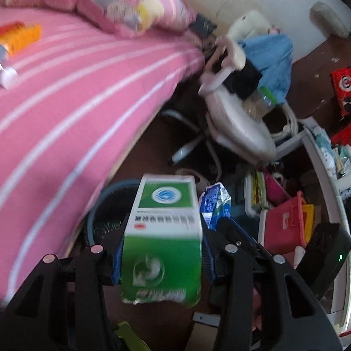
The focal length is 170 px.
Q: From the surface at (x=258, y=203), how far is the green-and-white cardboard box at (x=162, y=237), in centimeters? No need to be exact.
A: 89 centimetres
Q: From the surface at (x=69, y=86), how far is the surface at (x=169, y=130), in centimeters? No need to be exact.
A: 92 centimetres
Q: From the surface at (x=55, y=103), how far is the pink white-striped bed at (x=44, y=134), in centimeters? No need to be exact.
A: 5 centimetres
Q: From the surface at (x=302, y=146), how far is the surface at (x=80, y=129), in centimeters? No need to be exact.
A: 108 centimetres
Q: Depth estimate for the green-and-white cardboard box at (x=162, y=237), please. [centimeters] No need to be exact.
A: 8 centimetres
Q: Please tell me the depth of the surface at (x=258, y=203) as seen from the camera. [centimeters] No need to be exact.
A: 83 centimetres
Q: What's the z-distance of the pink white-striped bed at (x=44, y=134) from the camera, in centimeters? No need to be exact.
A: 16 centimetres
